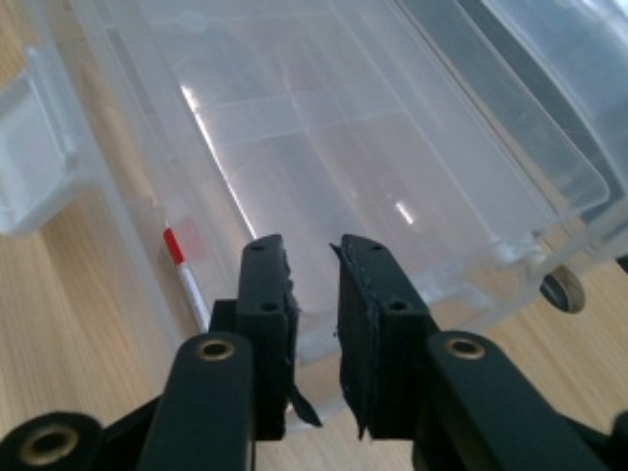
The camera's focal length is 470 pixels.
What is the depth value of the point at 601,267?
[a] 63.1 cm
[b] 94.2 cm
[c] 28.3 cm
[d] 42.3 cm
[d]
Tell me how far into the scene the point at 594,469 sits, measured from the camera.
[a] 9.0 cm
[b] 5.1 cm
[b]
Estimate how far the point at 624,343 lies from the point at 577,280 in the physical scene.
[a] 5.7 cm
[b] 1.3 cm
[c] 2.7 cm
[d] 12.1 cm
[a]
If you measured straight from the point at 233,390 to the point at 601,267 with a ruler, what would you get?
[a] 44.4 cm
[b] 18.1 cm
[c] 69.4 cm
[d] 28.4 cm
[a]
